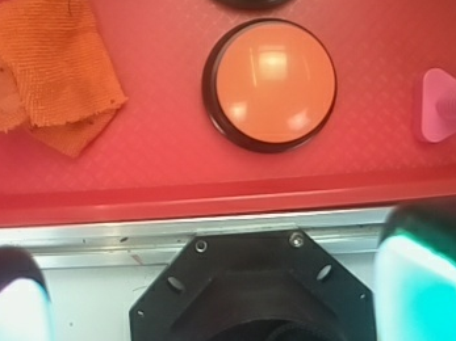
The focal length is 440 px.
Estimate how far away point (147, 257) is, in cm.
28.3
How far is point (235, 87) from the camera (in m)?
0.260
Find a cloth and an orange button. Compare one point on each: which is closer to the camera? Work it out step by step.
Cloth: at (37, 67), depth ≈ 23.1 cm
Orange button: at (272, 80), depth ≈ 25.9 cm
Comparison: 23.1 < 25.9
Answer: cloth
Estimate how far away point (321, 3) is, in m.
0.292
